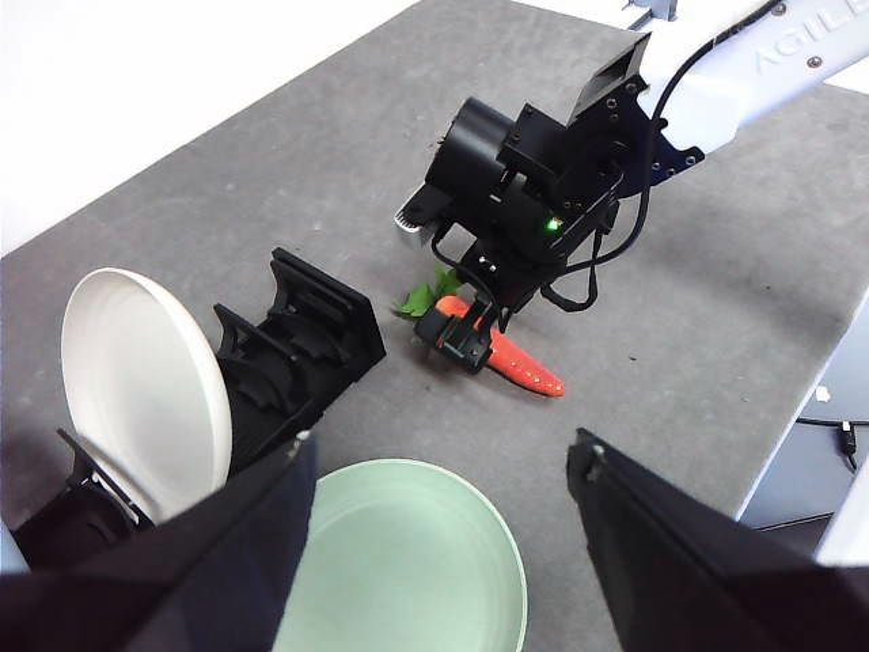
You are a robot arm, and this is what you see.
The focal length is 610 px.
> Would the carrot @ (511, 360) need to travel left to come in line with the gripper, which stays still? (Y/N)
Y
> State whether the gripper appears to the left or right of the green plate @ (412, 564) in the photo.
right
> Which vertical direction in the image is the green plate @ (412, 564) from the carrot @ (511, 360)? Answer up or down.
down
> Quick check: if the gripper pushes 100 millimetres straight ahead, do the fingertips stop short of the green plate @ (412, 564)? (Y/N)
Y
